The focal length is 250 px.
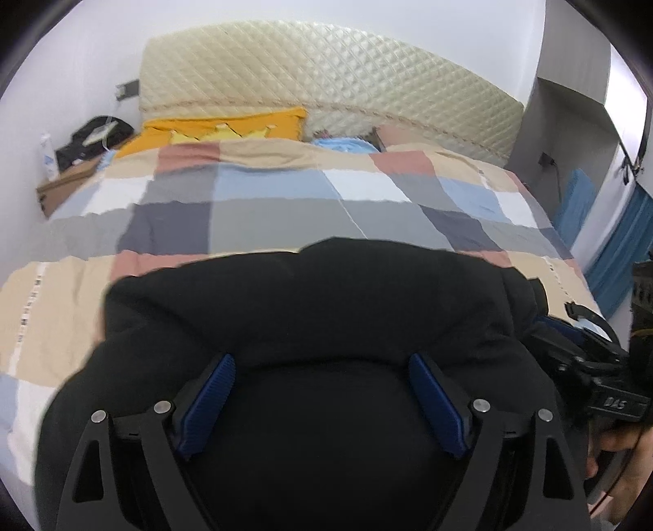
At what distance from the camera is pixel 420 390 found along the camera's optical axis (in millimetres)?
98

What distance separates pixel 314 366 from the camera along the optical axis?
11.9 centimetres

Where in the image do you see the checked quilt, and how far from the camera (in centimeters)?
[265,212], 43.7 centimeters

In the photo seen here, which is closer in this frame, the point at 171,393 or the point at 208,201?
the point at 171,393

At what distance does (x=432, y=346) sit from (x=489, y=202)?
2.607 ft

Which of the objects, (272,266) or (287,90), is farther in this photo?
(287,90)

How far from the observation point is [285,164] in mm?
579

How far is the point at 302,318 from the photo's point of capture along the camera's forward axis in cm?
11.6

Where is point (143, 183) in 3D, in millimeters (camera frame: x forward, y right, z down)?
(459, -436, -248)

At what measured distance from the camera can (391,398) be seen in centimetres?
10.2

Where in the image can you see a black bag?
[94,130]

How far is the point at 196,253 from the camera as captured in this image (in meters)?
0.343

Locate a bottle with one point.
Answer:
(47,155)

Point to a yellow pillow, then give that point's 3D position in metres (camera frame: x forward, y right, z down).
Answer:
(232, 123), at (0.646, -0.291, -0.516)

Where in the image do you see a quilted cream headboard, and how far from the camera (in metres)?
(327, 73), 0.683 metres

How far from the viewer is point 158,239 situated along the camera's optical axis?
0.346 m

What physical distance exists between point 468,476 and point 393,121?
3.548ft

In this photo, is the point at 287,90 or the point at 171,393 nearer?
the point at 171,393

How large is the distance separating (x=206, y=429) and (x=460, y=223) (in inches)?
24.76

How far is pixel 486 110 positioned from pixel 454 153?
42.9 cm

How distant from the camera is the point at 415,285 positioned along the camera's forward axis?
123 millimetres

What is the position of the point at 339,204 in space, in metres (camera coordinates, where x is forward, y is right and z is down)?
(0.489, 0.033, -0.163)

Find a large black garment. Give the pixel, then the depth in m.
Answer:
(318, 302), 0.118 m
